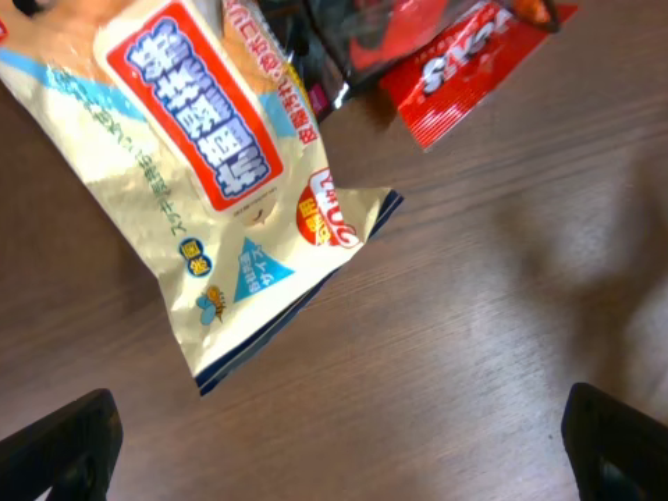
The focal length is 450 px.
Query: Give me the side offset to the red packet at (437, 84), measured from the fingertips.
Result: right by 2.0 in
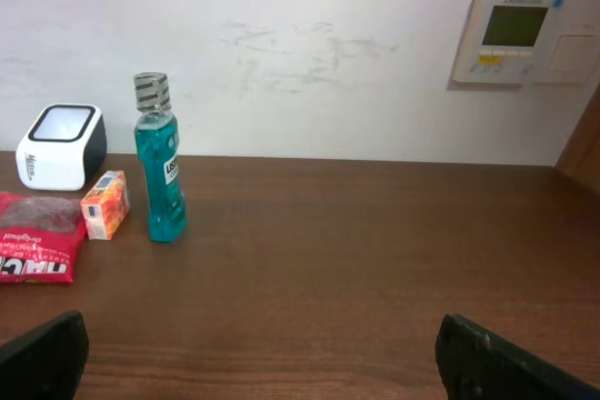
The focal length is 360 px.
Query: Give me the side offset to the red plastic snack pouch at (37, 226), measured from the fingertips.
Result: left by 9.0 in
